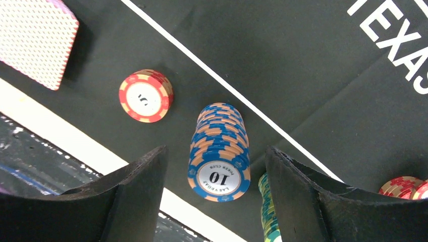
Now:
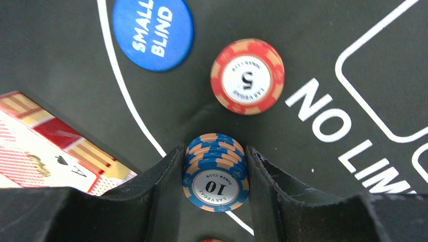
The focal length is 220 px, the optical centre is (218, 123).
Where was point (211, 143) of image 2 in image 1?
moved
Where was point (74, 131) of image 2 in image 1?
out of view
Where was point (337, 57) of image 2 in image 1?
out of view
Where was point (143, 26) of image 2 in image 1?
out of view
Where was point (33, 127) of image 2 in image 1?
out of view
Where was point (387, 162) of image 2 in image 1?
out of view
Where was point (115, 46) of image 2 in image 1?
out of view
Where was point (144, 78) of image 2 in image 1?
out of view
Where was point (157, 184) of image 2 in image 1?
on the gripper
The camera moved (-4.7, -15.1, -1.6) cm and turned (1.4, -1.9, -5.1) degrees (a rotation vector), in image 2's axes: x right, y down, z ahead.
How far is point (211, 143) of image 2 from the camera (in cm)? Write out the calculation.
Same point in image 1: it moved, so can't triangulate
Estimated depth ~ 13.1 cm
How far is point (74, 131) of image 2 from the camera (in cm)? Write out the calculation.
Same point in image 1: out of view, so can't triangulate
Estimated depth ~ 17.2 cm
